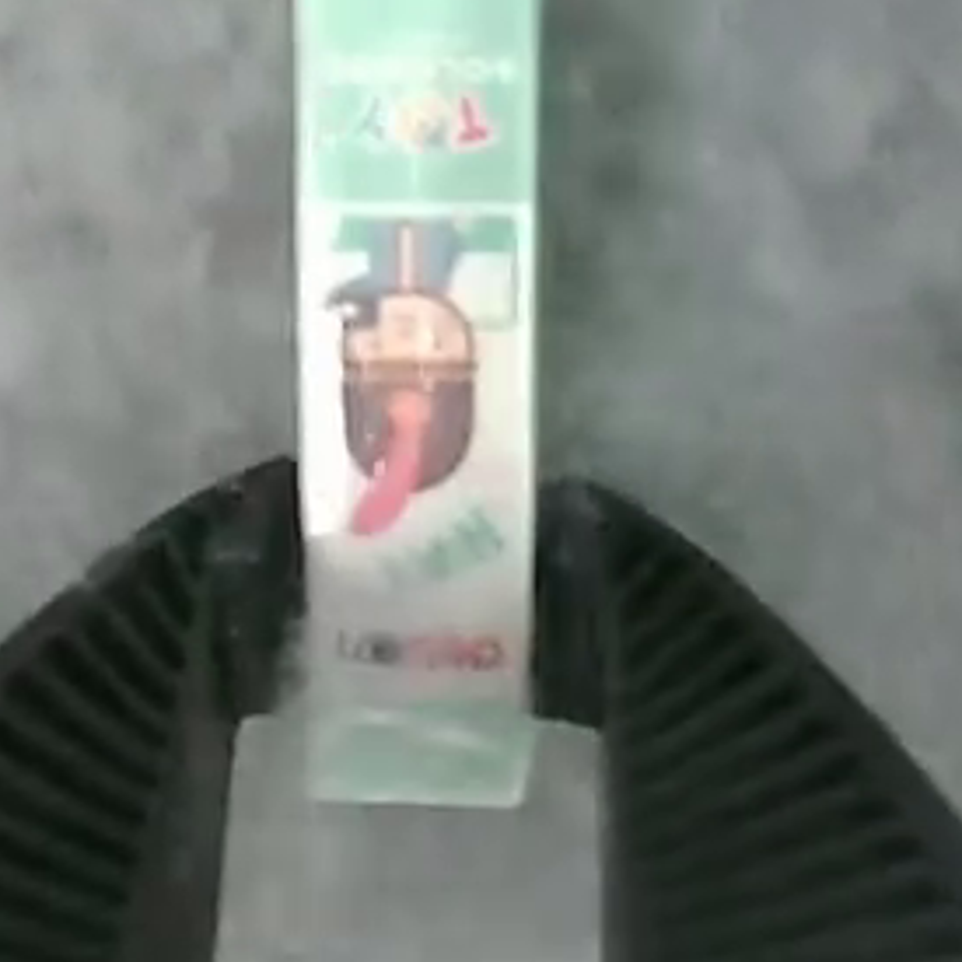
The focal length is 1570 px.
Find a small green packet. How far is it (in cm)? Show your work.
Location: (414, 40)
Edge pixels: (302, 376), (533, 376)
Apparent size = 533 − 302 = 231 px
Physical size ≈ 1.7 cm
Depth = focal length × physical size ÷ apparent size = 1570 × 1.7 ÷ 231 = 11.6 cm
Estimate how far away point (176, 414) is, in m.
0.14
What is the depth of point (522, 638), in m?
0.12
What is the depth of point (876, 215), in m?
0.13
